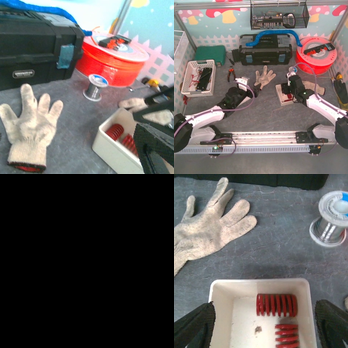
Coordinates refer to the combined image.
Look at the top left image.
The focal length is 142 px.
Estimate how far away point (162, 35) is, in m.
0.613
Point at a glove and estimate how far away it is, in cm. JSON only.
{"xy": [29, 126], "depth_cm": 29.7}
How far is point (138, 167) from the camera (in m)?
0.253
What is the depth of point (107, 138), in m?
0.272
